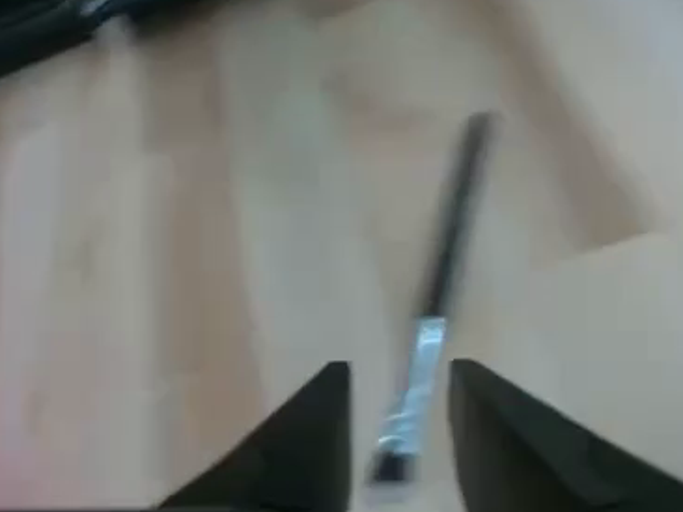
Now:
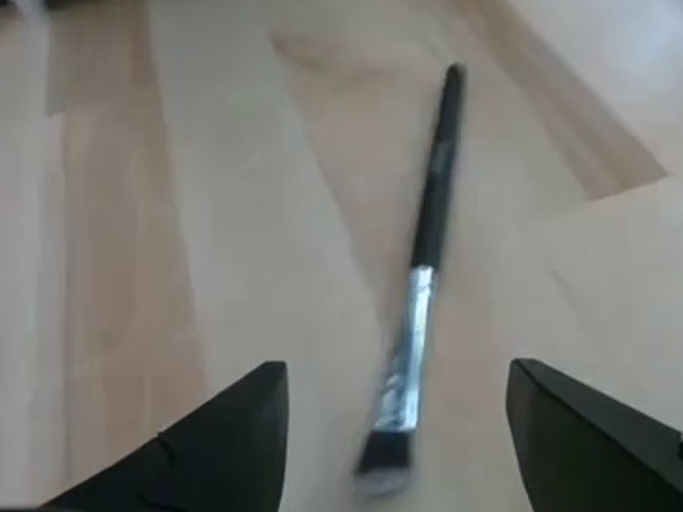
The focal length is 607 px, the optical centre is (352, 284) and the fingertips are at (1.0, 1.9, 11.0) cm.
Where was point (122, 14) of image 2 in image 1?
[198, 45]
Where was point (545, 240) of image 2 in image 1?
[542, 289]
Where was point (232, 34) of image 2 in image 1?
[291, 70]
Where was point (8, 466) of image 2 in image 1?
[130, 460]
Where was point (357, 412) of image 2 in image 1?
[374, 435]
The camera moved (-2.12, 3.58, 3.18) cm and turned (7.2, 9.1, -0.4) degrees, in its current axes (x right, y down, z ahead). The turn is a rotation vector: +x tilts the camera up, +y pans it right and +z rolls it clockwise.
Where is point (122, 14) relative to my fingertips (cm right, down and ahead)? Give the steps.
Same point in image 1: (198, 45)
Lens distortion: small
With the camera's turn undone = (198, 45) rotated by (-7.2, -9.1, 0.4) degrees = (100, 118)
Disparity in y = 118 - 14 = 104 px
Pixels from centre = 118 - 284 = -166 px
Depth = (focal length × move down - pixels from centre × move ahead) / disparity = (607 × 3.58 - (-166) × 3.18) / 104 = (2173.06 - (-527.88)) / 104 = 2700.94 / 104 = 26.0 cm
Right of the camera ≈ -10.0 cm
Down from the camera ≈ -11.7 cm
From the fingertips = (right, down, depth) - fingertips = (-10.0, -11.7, 26.0) - (1.0, 1.9, 11.0) = (-11.0, -13.6, 15.0) cm
Between the fingers? no
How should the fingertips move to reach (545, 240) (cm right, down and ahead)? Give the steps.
Same point in image 1: (542, 289)
Lens distortion: small
With the camera's turn undone = (542, 289) rotated by (-7.2, -9.1, 0.4) degrees = (441, 365)
Disparity in y = 365 - 240 = 125 px
Pixels from centre = 365 - 284 = 81 px
Depth = (focal length × move down - pixels from centre × move ahead) / disparity = (607 × 3.58 - 81 × 3.18) / 125 = (2173.06 - 257.58) / 125 = 1915.48 / 125 = 15.3 cm
Right of the camera = (x - centre x) × depth / focal length = (545 - 352) × 15.3 / 607 = 4.9 cm
Down from the camera = (y - centre y) × depth / focal length = (240 - 284) × 15.3 / 607 = -1.1 cm
From the fingertips = (right, down, depth) - fingertips = (4.9, -1.1, 15.3) - (1.0, 1.9, 11.0) = (3.9, -3.0, 4.3) cm
Between the fingers? no
